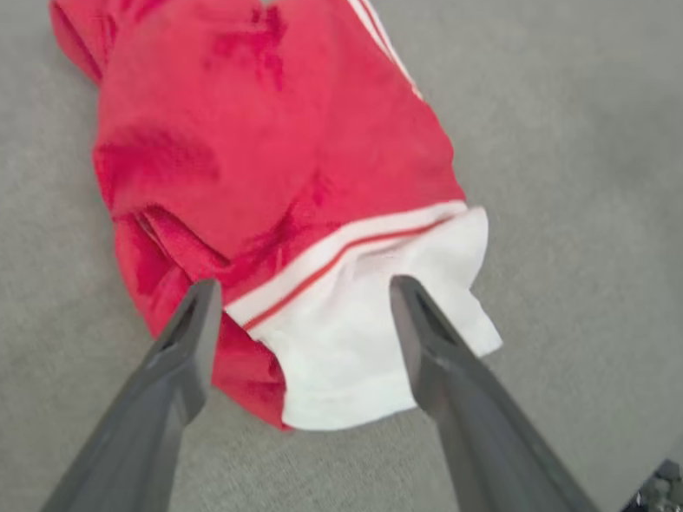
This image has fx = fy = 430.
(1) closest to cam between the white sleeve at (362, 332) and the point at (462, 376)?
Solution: The point at (462, 376)
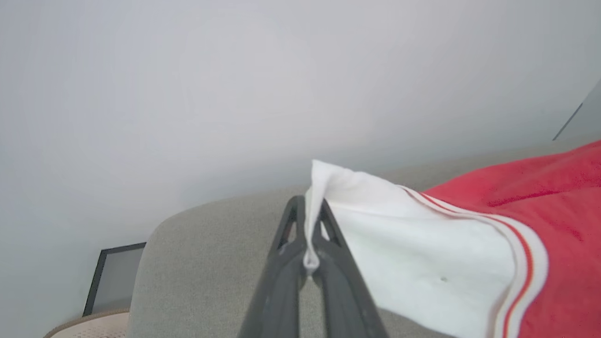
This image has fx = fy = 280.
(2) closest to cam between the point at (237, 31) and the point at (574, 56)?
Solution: The point at (237, 31)
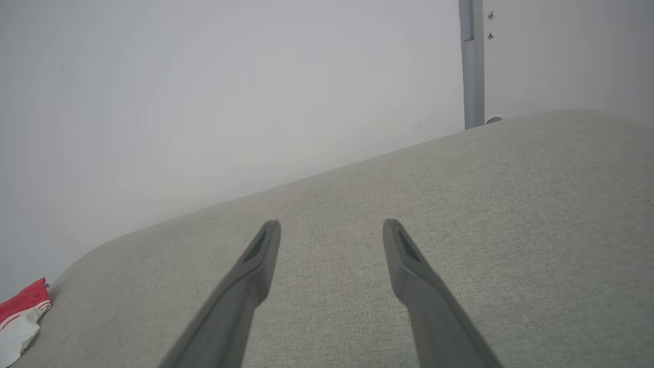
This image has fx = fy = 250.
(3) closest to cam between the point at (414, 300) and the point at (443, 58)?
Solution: The point at (414, 300)
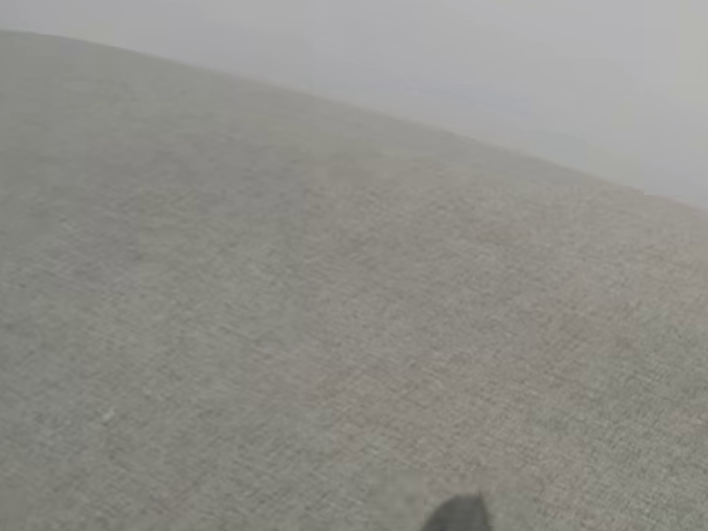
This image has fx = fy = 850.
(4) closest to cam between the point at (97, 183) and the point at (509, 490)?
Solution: The point at (509, 490)
